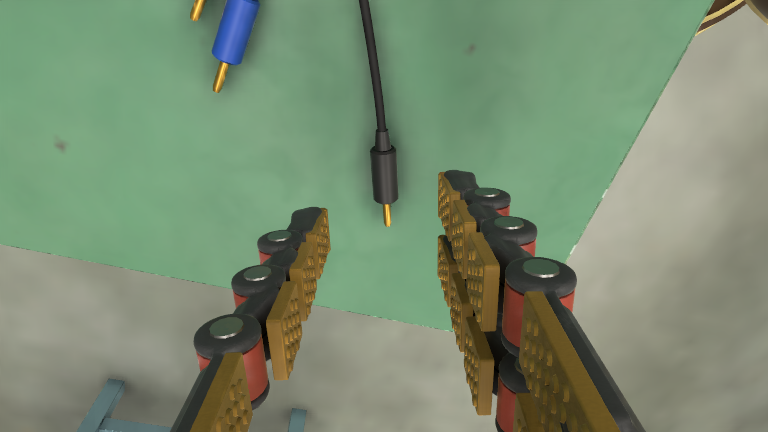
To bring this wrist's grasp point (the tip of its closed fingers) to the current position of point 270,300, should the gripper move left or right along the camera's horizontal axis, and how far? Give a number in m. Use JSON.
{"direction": "left", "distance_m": 0.029}

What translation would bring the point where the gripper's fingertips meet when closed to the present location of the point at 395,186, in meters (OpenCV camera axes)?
(0.006, -0.026, 0.065)

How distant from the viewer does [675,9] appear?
0.204 metres

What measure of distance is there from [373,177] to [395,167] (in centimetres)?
1.2

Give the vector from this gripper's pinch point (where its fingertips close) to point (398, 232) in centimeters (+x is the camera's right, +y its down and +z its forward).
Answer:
(0.8, -0.3, 9.0)

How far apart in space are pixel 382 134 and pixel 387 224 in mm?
50

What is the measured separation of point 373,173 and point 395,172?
11 mm

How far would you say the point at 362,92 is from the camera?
0.220m

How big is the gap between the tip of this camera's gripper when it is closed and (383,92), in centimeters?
8.6

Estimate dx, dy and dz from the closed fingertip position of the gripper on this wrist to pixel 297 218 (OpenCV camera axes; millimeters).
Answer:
(-32, -11, 5)

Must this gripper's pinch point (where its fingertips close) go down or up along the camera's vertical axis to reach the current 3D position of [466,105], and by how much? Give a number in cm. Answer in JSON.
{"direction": "up", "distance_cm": 6.4}

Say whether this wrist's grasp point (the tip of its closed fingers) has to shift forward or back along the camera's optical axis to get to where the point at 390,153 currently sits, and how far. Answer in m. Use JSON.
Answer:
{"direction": "forward", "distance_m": 0.054}

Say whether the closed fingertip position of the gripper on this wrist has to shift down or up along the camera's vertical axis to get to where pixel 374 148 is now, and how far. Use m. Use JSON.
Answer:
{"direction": "up", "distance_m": 0.044}

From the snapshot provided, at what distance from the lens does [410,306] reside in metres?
0.286

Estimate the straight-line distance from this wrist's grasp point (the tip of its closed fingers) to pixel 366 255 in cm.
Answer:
9.9

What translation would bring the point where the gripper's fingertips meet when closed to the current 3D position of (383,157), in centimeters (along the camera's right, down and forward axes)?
(0.0, -3.9, 5.4)

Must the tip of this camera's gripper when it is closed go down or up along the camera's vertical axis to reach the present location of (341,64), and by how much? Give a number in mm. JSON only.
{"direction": "up", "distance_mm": 80}

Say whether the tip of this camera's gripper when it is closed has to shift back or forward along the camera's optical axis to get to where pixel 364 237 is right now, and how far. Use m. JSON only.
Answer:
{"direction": "forward", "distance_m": 0.092}

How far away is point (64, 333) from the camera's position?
143.6 centimetres

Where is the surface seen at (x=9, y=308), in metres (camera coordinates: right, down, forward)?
(-1.096, 0.271, 1.384)
